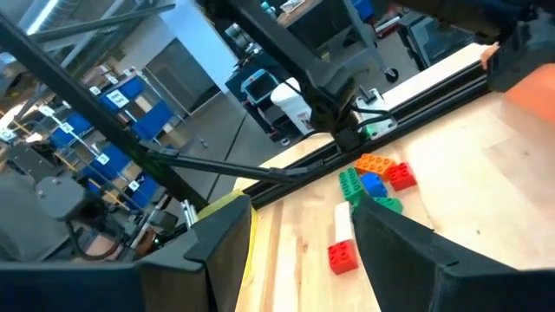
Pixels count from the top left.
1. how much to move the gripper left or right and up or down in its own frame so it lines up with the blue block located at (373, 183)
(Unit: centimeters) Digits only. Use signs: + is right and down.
[12.9, 12.2]
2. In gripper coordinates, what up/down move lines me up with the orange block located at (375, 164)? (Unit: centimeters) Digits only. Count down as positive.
11.0
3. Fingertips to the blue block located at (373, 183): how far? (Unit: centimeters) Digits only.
32.8
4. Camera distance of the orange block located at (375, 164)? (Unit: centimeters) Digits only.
44.8
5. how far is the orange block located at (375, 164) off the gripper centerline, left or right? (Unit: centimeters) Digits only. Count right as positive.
14.4
